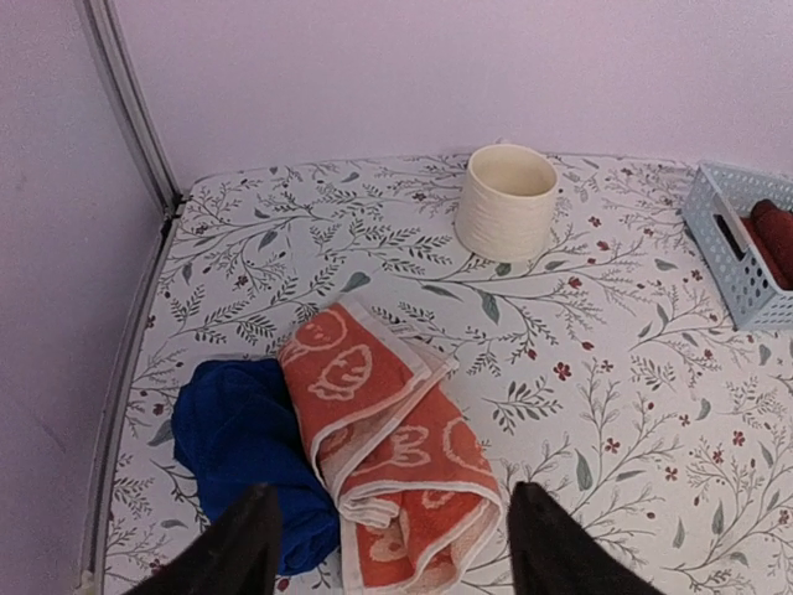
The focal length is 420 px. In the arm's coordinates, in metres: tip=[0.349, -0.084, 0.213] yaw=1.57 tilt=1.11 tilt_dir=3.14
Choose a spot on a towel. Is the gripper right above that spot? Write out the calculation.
Towel: at (232, 422)
Spot straight below the gripper: (394, 549)
Gap right in the image ≈ -0.104 m
Gap up in the image ≈ 0.070 m
Image right, in the arm's axes = (cos(yaw), sin(yaw)) = (cos(1.57), sin(1.57)) = (0.001, 1.000)
Image up, in the arm's axes = (-sin(yaw), cos(yaw)) = (-1.000, 0.001)
Move = gap right × image right + gap up × image up = -0.104 × (0.001, 1.000) + 0.070 × (-1.000, 0.001) = (-0.070, -0.104) m
Target = tip + move = (0.349, -0.084) + (-0.070, -0.104) = (0.279, -0.188) m
Length of the move = √((-0.070)² + (-0.104)²) = 0.125 m
Lined up (within 0.02 m)? 0.125 ≥ 0.02, so no
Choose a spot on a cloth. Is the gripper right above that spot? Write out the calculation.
Cloth: at (558, 560)
Spot straight below the gripper: (394, 549)
Gap right in the image ≈ 0.031 m
Gap up in the image ≈ -0.018 m
Image right, in the arm's axes = (cos(yaw), sin(yaw)) = (cos(1.57), sin(1.57)) = (0.001, 1.000)
Image up, in the arm's axes = (-sin(yaw), cos(yaw)) = (-1.000, 0.001)
Move = gap right × image right + gap up × image up = 0.031 × (0.001, 1.000) + (-0.018) × (-1.000, 0.001) = (0.018, 0.031) m
Target = tip + move = (0.349, -0.084) + (0.018, 0.031) = (0.367, -0.053) m
Length of the move = √(0.018² + 0.031²) = 0.036 m
Lined up (within 0.02 m)? 0.036 ≥ 0.02, so no
